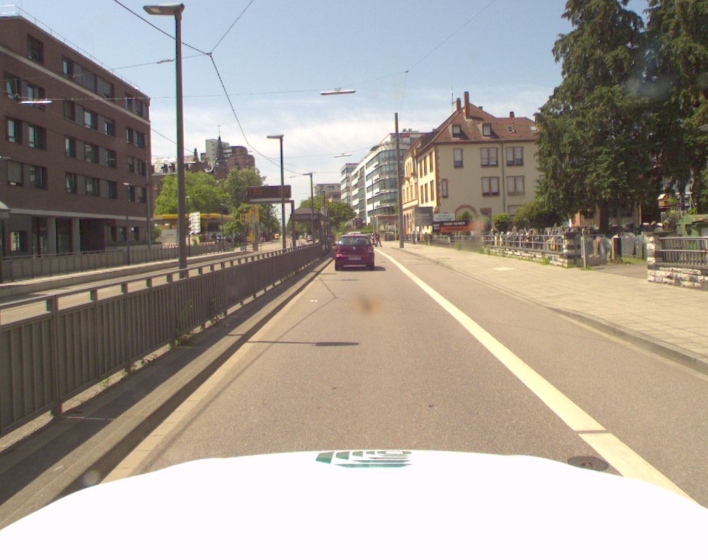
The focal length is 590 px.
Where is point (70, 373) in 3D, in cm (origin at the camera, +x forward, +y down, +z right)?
(499, 76, -237)

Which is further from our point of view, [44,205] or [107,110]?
[107,110]

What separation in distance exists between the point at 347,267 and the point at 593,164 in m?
11.7

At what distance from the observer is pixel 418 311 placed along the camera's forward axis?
1088 centimetres

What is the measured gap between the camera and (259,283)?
13.9 metres

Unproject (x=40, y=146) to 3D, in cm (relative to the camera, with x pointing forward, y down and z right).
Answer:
(4271, -976, -2321)

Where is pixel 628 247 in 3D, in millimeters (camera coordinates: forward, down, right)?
(21712, -1226, 10154)

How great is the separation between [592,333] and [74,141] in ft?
159

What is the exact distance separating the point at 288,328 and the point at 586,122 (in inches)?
896

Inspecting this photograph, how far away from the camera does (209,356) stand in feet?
22.1

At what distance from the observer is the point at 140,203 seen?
6124cm

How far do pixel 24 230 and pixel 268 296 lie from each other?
114 feet

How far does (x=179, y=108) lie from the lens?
8.24 meters

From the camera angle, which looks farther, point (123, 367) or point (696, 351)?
point (696, 351)

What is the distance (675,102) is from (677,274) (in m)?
18.1

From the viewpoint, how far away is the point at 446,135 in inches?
2619

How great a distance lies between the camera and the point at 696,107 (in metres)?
26.6

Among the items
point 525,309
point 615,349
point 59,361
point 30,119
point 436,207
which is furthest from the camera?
point 436,207

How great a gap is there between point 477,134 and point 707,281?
58.3m

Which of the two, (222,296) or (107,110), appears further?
(107,110)

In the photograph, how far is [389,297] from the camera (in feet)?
43.7

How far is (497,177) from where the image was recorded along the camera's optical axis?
66.6 metres

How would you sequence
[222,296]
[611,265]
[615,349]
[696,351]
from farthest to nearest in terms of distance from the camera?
[611,265] → [222,296] → [615,349] → [696,351]
